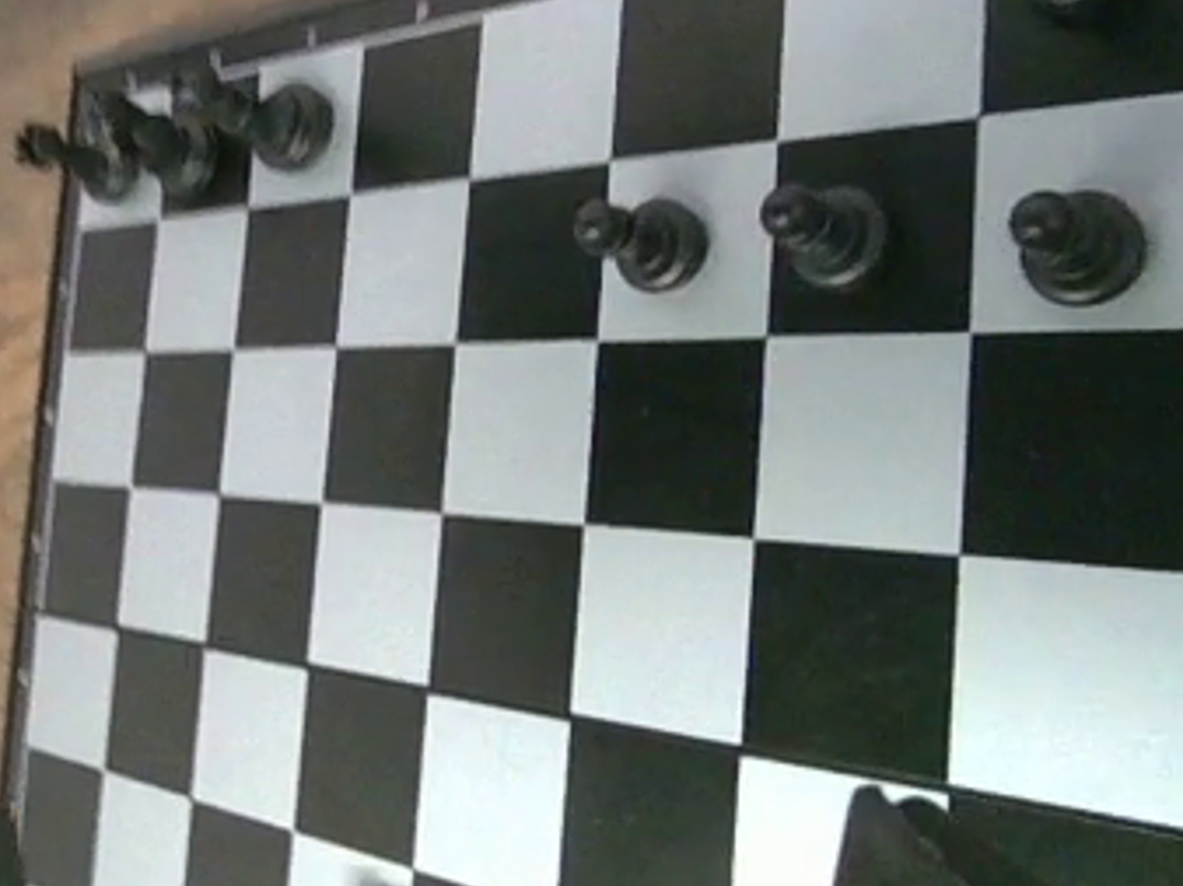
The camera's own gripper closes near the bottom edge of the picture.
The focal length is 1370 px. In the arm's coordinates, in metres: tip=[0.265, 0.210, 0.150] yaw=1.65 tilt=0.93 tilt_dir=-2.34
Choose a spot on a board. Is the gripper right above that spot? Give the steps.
Board: pixel (495, 590)
Going straight down, the gripper lands at: (1024, 782)
Offset right in the picture ≈ -0.088 m
Offset up in the picture ≈ 0.030 m
Picture right, in the arm's axes = (cos(yaw), sin(yaw)) = (cos(1.65), sin(1.65)) = (-0.079, 0.997)
Picture up, in the arm's axes = (-sin(yaw), cos(yaw)) = (-0.997, -0.079)
Move = offset right × picture right + offset up × picture up = -0.088 × (-0.079, 0.997) + 0.030 × (-0.997, -0.079) = (-0.023, -0.090) m
New position = tip + move = (0.265, 0.210) + (-0.023, -0.090) = (0.242, 0.120) m
Length of the move = √((-0.023)² + (-0.090)²) = 0.093 m
Lined up (within 0.02 m)? 0.093 ≥ 0.02, so no
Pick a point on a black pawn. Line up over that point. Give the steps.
Black pawn: pixel (1079, 239)
Going straight down, the gripper lands at: (1024, 782)
Offset right in the picture ≈ 0.018 m
Offset up in the picture ≈ 0.069 m
Picture right, in the arm's axes = (cos(yaw), sin(yaw)) = (cos(1.65), sin(1.65)) = (-0.079, 0.997)
Picture up, in the arm's axes = (-sin(yaw), cos(yaw)) = (-0.997, -0.079)
Move = offset right × picture right + offset up × picture up = 0.018 × (-0.079, 0.997) + 0.069 × (-0.997, -0.079) = (-0.070, 0.012) m
New position = tip + move = (0.265, 0.210) + (-0.070, 0.012) = (0.195, 0.222) m
Length of the move = √((-0.070)² + 0.012²) = 0.071 m
Lined up already (within 0.02 m)? 0.071 ≥ 0.02, so no
